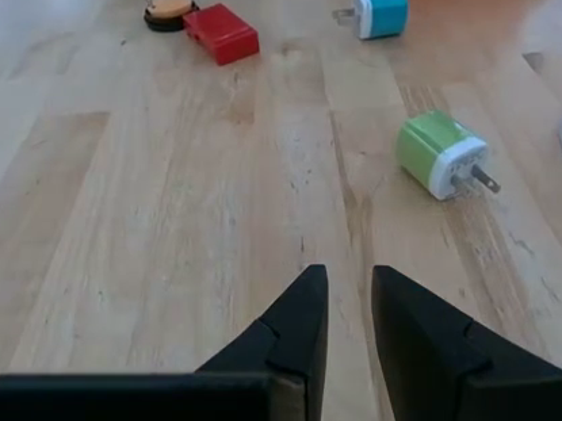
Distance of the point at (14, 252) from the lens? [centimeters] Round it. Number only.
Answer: 21
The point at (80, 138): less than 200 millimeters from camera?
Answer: No.
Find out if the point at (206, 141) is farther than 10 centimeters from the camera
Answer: Yes.
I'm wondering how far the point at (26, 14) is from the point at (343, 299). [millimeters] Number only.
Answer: 394
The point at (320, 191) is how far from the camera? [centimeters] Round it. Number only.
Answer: 22
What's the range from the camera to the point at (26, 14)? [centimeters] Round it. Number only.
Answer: 40
